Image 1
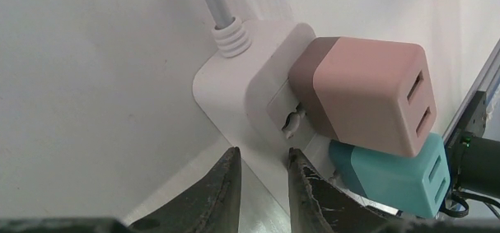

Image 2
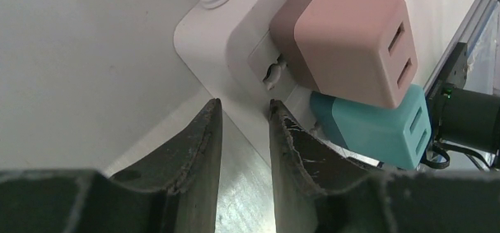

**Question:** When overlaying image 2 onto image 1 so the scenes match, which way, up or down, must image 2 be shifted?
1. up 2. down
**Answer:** 2.

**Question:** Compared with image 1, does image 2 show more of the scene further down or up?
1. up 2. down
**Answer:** 2.

